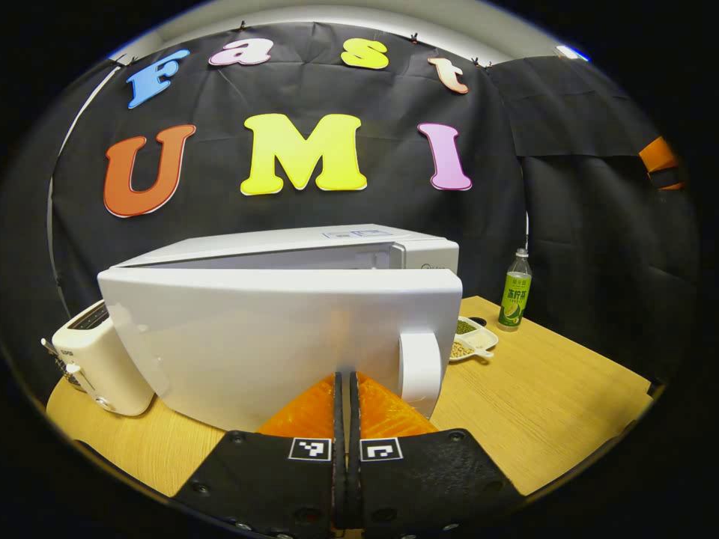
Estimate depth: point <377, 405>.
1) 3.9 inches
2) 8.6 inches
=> 1
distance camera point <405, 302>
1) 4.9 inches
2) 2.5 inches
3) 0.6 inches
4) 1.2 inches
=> 1
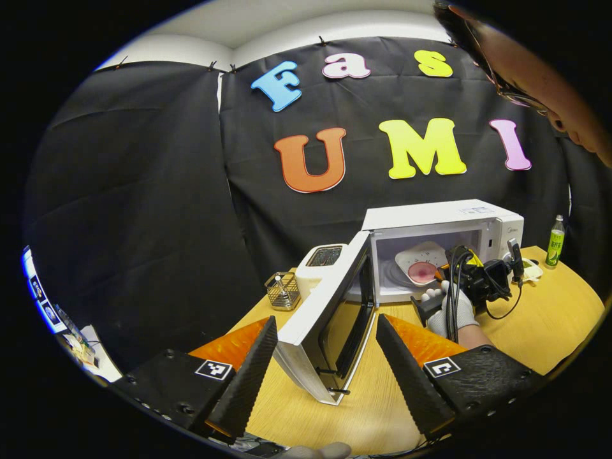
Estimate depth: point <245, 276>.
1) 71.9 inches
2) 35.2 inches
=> 2
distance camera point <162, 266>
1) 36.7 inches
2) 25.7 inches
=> 2
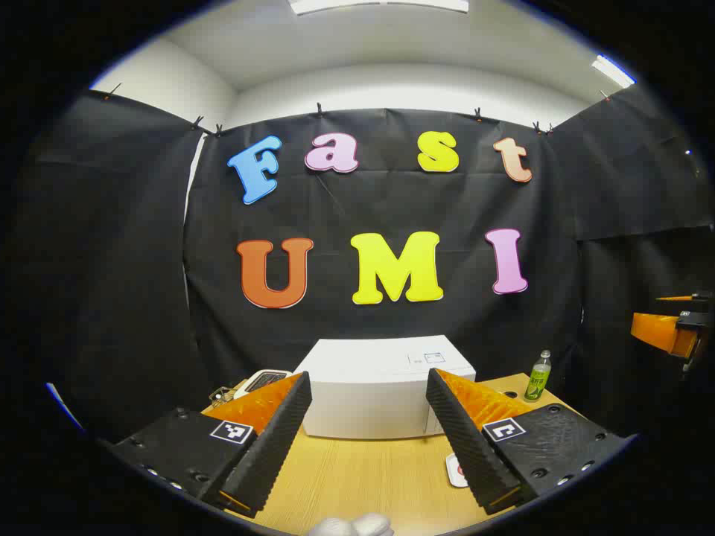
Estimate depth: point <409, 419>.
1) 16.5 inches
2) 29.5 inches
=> 1
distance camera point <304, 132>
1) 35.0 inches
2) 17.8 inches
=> 1
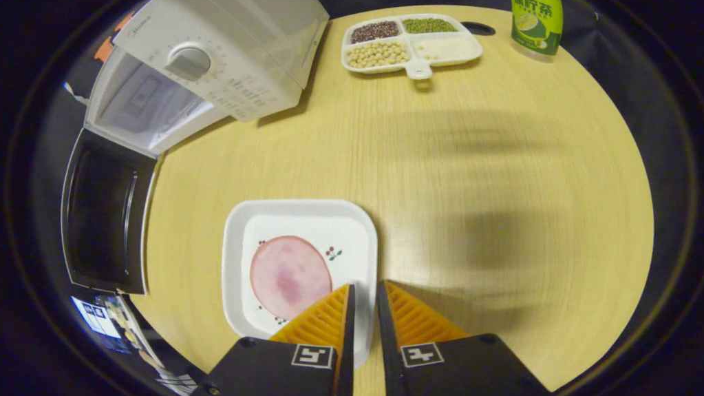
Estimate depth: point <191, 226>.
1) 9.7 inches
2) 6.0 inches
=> 1
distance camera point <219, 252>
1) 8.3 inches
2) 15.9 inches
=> 1
